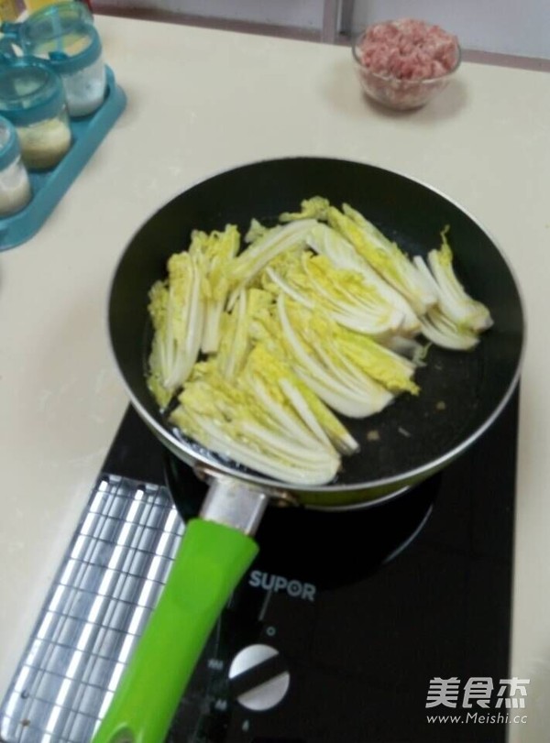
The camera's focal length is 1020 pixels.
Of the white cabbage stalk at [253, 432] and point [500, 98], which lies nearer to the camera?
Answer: the white cabbage stalk at [253, 432]
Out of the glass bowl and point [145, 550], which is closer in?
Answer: point [145, 550]
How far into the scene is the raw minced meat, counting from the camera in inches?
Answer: 37.8 inches
